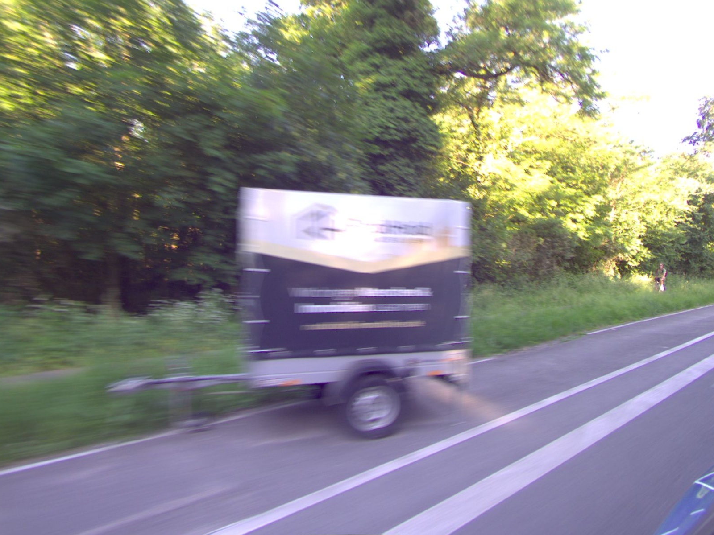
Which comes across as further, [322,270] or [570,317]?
[570,317]

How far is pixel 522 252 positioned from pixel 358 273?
54.1 ft

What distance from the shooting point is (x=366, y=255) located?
163 inches

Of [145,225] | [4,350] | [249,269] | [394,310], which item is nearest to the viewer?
[249,269]

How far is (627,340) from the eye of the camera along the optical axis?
9037 millimetres

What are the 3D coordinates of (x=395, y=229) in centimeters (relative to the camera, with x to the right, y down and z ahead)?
(37, -35, 424)

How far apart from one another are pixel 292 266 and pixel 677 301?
17.9m

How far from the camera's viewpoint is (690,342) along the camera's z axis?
8.71m

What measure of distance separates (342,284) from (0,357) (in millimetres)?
5909

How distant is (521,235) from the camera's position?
70.1ft

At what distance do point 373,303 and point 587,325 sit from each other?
8722 millimetres

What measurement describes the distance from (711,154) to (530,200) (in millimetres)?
54922

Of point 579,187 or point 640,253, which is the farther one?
point 640,253

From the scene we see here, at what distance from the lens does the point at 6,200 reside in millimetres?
8238

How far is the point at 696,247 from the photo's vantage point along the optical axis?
3593 centimetres

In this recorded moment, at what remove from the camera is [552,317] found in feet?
34.6

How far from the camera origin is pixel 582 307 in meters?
12.5

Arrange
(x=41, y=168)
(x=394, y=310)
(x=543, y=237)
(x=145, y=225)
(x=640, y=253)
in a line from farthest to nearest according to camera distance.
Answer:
(x=640, y=253) > (x=543, y=237) > (x=145, y=225) > (x=41, y=168) > (x=394, y=310)

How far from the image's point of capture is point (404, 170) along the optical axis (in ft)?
43.6

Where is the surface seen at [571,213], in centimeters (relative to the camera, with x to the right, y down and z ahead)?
(1092, -265, 2260)

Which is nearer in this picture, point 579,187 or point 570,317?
point 570,317

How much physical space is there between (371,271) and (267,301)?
99 centimetres

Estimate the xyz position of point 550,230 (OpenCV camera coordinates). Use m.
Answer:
(8.61, -1.59, 19.79)
